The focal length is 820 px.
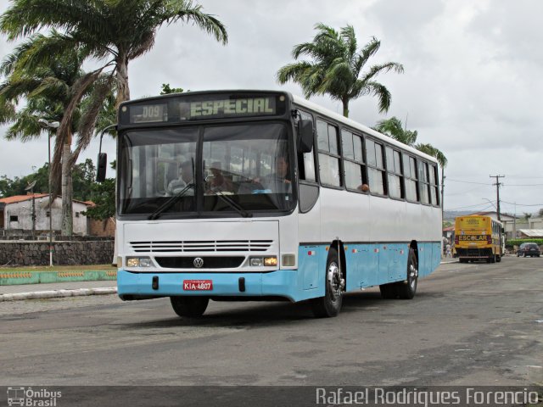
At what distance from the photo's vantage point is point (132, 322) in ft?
42.5

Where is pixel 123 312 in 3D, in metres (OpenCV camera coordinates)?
(-2.74, 2.02, 15.23)

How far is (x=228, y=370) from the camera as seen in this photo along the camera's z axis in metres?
7.74

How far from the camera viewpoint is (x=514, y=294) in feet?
64.2

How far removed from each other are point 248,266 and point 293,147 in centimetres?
181

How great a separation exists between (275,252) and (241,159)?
140 centimetres

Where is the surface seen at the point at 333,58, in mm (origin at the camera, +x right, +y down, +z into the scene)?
(2962, -6911, 39125)

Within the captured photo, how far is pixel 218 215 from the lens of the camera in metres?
11.6

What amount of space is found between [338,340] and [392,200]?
735 centimetres

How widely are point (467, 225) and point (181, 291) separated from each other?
50.9 m

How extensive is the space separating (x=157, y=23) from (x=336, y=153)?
56.3ft

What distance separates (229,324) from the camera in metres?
12.4

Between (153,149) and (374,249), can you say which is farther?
(374,249)

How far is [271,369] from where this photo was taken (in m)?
7.87

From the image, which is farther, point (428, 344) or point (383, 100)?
point (383, 100)

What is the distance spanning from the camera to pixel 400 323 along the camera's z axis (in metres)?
12.4

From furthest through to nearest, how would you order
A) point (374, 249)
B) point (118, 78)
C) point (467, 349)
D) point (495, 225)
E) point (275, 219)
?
1. point (495, 225)
2. point (118, 78)
3. point (374, 249)
4. point (275, 219)
5. point (467, 349)

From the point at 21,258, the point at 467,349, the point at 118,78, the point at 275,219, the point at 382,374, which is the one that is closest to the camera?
the point at 382,374

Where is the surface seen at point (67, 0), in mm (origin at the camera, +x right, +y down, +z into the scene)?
(-6936, -6907, 28000)

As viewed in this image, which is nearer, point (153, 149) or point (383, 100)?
point (153, 149)

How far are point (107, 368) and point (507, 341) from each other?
510 centimetres

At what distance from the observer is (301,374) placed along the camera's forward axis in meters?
7.59

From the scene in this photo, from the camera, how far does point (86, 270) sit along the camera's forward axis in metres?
26.6
